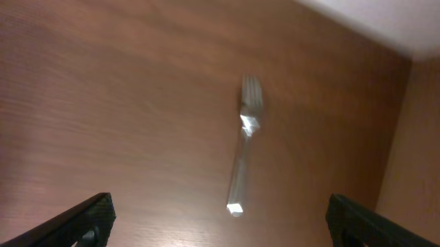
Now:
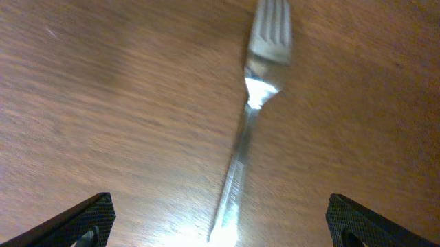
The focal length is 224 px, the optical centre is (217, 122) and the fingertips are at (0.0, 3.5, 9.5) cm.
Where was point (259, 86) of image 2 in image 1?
[248, 118]
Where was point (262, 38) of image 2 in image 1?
[248, 96]
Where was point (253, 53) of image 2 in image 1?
[244, 103]
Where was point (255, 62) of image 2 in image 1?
[245, 107]
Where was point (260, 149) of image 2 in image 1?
[253, 158]
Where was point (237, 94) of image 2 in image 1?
[237, 124]
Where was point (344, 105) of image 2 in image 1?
[294, 129]
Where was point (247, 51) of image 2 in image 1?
[241, 102]
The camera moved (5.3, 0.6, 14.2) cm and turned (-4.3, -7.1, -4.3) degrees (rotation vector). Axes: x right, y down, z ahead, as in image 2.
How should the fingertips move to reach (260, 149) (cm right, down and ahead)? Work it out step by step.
In image 1: (253, 158)
Lens distortion: small
With the camera's turn undone = (253, 158) rotated by (4.3, 7.1, 4.3) degrees = (279, 145)
Shift in x = 279 - 260 = 19 px
Pixels from centre = 279 - 217 = 62 px
Depth = (focal length · move right - pixels from centre · move ahead) / shift = (224 · 5.3 - 62 · 14.2) / 19 = (1187.2 - 880.4) / 19 = 306.8 / 19 = 16.1 cm
Right of the camera = (x - centre x) · depth / focal length = (260 - 217) · 16.1 / 224 = 3.1 cm
Down from the camera = (y - centre y) · depth / focal length = (149 - 122) · 16.1 / 224 = 1.9 cm
From the fingertips = (right, down, depth) - fingertips = (3.1, 1.9, 16.1) - (0.0, 3.5, 9.5) = (3.1, -1.6, 6.6) cm
Would the fingertips close on that exact spot? no
